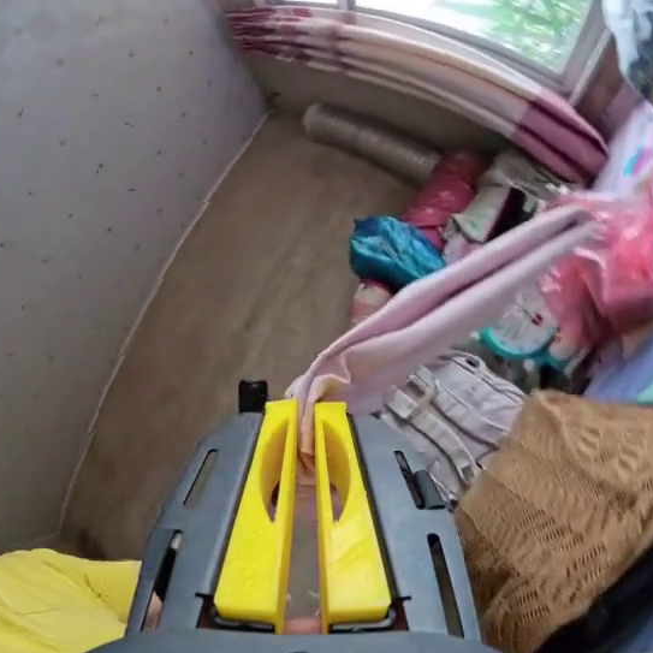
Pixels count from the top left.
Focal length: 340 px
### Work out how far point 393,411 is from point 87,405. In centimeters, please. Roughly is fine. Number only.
211

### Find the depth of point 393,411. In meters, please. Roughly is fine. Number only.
0.92

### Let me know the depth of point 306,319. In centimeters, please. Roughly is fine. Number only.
193

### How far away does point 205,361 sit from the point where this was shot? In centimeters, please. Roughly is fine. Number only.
198

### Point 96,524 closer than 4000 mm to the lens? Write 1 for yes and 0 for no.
1

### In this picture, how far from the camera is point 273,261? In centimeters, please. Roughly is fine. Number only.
205

